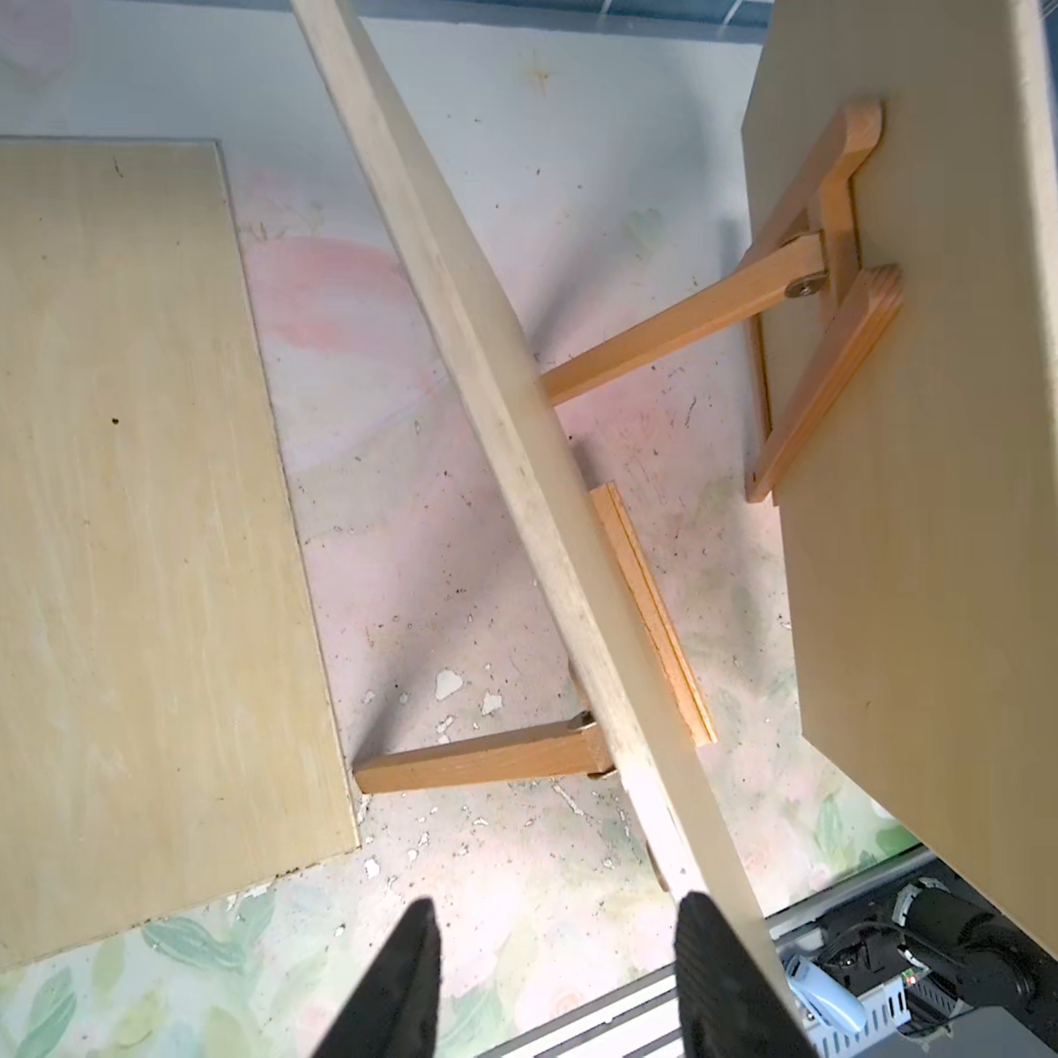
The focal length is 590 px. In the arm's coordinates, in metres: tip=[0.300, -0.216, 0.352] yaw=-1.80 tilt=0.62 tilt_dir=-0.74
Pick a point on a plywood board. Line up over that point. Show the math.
Plywood board: at (34, 736)
Spot straight below the gripper: (397, 675)
Error right in the picture ~ -0.206 m
Error up in the picture ~ -0.025 m
Picture right, in the arm's axes = (cos(yaw), sin(yaw)) = (cos(-1.80), sin(-1.80)) = (-0.227, -0.974)
Picture up, in the arm's axes = (-sin(yaw), cos(yaw)) = (0.974, -0.227)
Move = error right * picture right + error up * picture up = -0.206 * (-0.227, -0.974) + (-0.025) * (0.974, -0.227) = (0.022, 0.206) m
Goal = tip + move = (0.300, -0.216) + (0.022, 0.206) = (0.322, -0.010) m
Length of the move = sqrt(0.022**2 + 0.206**2) = 0.207 m
Lined up already (within 0.02 m)? 0.207 >= 0.02, so no
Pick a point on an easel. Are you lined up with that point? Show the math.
Easel: at (804, 255)
Spot straight below the gripper: (397, 675)
Error right in the picture ~ 0.173 m
Error up in the picture ~ 0.205 m
Picture right, in the arm's axes = (cos(yaw), sin(yaw)) = (cos(-1.80), sin(-1.80)) = (-0.227, -0.974)
Picture up, in the arm's axes = (-sin(yaw), cos(yaw)) = (0.974, -0.227)
Move = error right * picture right + error up * picture up = 0.173 * (-0.227, -0.974) + 0.205 * (0.974, -0.227) = (0.160, -0.215) m
Goal = tip + move = (0.300, -0.216) + (0.160, -0.215) = (0.460, -0.431) m
Length of the move = sqrt(0.160**2 + (-0.215)**2) = 0.268 m
Lined up (within 0.02 m)? 0.268 >= 0.02, so no
